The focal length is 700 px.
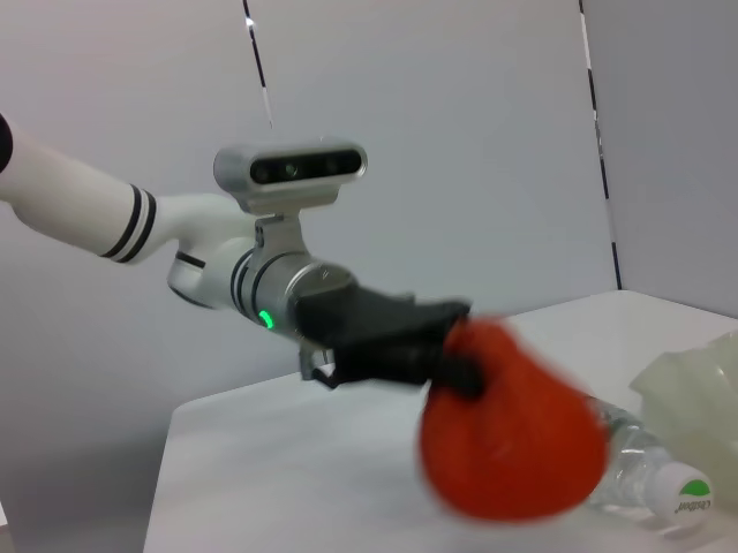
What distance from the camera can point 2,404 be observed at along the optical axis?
81.4 centimetres

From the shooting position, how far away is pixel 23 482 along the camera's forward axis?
833 millimetres

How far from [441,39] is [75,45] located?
16.46 inches

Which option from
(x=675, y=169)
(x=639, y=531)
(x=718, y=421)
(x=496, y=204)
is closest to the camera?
(x=639, y=531)

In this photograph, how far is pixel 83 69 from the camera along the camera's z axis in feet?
2.584

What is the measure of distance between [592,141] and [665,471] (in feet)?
1.946

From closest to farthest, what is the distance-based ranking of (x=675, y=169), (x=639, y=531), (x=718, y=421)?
1. (x=639, y=531)
2. (x=718, y=421)
3. (x=675, y=169)

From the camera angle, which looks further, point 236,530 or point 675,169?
point 675,169

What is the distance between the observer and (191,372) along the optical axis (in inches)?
33.76

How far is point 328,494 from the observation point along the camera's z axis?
21.08 inches

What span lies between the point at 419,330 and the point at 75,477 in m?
0.639

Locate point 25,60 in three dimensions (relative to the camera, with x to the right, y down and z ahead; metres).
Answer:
(-0.385, -0.240, 0.775)

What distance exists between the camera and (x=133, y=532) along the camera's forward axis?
34.19 inches

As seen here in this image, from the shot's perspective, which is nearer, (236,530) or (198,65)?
(236,530)

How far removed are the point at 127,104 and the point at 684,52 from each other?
602 mm

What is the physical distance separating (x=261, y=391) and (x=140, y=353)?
0.154 m

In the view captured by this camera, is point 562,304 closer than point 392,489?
No

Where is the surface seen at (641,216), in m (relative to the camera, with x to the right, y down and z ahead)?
(0.324, -0.076, 0.858)

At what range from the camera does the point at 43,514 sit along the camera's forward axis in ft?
2.768

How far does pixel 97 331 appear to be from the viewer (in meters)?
0.822

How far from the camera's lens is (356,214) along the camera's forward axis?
876 mm

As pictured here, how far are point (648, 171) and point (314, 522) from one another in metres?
0.569

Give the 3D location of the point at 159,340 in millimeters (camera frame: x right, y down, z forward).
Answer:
(-260, 75, 843)
